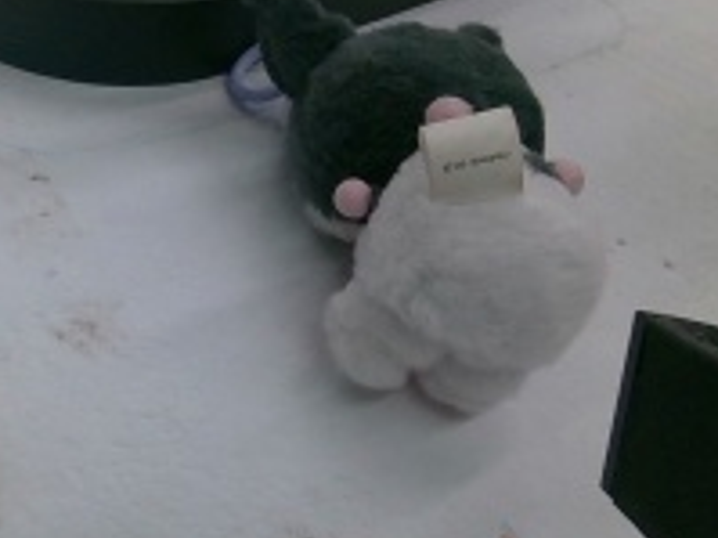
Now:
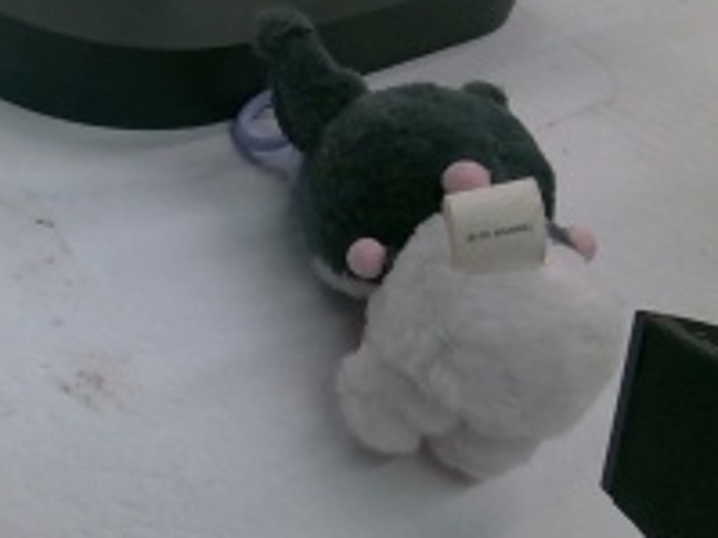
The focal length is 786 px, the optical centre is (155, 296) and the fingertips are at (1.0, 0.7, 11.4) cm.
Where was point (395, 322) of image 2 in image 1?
[377, 257]
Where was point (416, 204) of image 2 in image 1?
[400, 142]
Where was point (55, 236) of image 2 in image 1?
[51, 191]
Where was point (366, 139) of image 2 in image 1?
[351, 80]
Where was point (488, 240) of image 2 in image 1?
[465, 169]
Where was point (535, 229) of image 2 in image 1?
[513, 157]
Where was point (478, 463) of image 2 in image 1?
[466, 397]
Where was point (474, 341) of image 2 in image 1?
[453, 270]
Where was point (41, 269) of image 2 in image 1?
[37, 222]
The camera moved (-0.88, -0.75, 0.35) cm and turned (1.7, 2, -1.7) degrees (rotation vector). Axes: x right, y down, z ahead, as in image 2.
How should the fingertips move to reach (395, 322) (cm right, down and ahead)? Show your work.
Same point in image 1: (377, 257)
Lens distortion: small
Corrected for the turn = (377, 257) rotated by (-1.7, -2, 1.7) degrees = (348, 287)
Shift in x = 348 - 395 = -47 px
Pixels from centre = 348 - 155 = 193 px
Depth = (focal length * move right - pixels from centre * move ahead) / shift = (786 * (-0.88) - 193 * 0.35) / (-47) = (-691.68 - 67.55) / (-47) = -759.23 / (-47) = 16.2 cm
Right of the camera = (x - centre x) * depth / focal length = (395 - 155) * 16.2 / 786 = 4.9 cm
Down from the camera = (y - centre y) * depth / focal length = (322 - 296) * 16.2 / 786 = 0.5 cm
Offset = (right, down, depth) - fingertips = (4.9, 0.5, 16.2) - (1.0, 0.7, 11.4) = (3.9, -0.2, 4.8) cm
If I closed now, would that point be between the fingertips? no
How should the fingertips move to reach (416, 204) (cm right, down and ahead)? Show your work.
Same point in image 1: (400, 142)
Lens distortion: small
Corrected for the turn = (400, 142) rotated by (-1.7, -2, 1.7) degrees = (373, 174)
Shift in x = 373 - 416 = -43 px
Pixels from centre = 373 - 155 = 218 px
Depth = (focal length * move right - pixels from centre * move ahead) / shift = (786 * (-0.88) - 218 * 0.35) / (-43) = (-691.68 - 76.3) / (-43) = -767.98 / (-43) = 17.9 cm
Right of the camera = (x - centre x) * depth / focal length = (416 - 155) * 17.9 / 786 = 5.9 cm
Down from the camera = (y - centre y) * depth / focal length = (204 - 296) * 17.9 / 786 = -2.1 cm
Offset = (right, down, depth) - fingertips = (5.9, -2.1, 17.9) - (1.0, 0.7, 11.4) = (4.9, -2.8, 6.5) cm
If I closed now, would that point be between the fingertips? no
